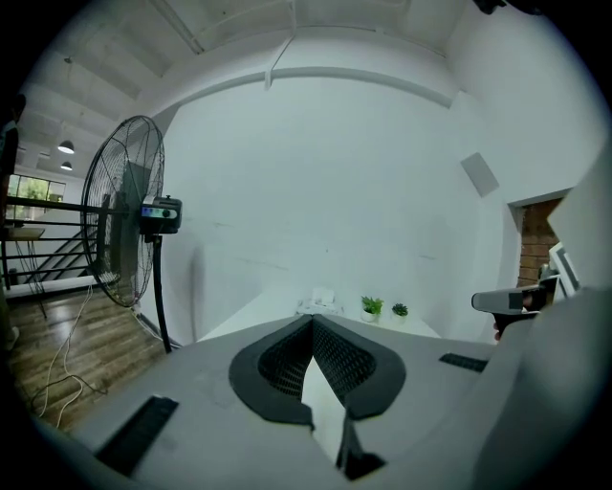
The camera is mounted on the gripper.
Q: Tell me how far into the scene the spot at pixel <294, 148> sits, measured from the camera. Answer in millimetres. Use a full sentence.
A: From the lens, the spot at pixel <294, 148> is about 619 mm away.
Q: I'm wondering how far the spot at pixel <316, 118> is from the spot at pixel <247, 239>. Answer in millimetres. Use a full sentence.
A: A straight line from the spot at pixel <247, 239> to the spot at pixel <316, 118> would be 711 mm long.
Q: What distance separates the spot at pixel <230, 156> from the spot at pixel <352, 333> in millimetres? Use a full sentence.
A: In the real scene, the spot at pixel <230, 156> and the spot at pixel <352, 333> are separated by 920 mm, point to point.
Q: Give the depth of the spot at pixel <247, 239> relative to the camera. Answer in millimetres. Use a full sentence.
A: The spot at pixel <247, 239> appears at a camera distance of 649 mm.
Q: Could you estimate how far the spot at pixel <230, 156> is from the camera in millimetres? Use a full sentence.
A: Measured from the camera, the spot at pixel <230, 156> is 665 mm away.
Q: How far back from the lens is the spot at pixel <316, 118> in millimetres? Use a full sentence.
A: The spot at pixel <316, 118> appears at a camera distance of 601 mm.
Q: Between the spot at pixel <352, 333> and the spot at pixel <432, 237>, which is at greater depth? Use a full sentence.
A: Depth comparison of the spot at pixel <352, 333> and the spot at pixel <432, 237>: the farther is the spot at pixel <432, 237>.
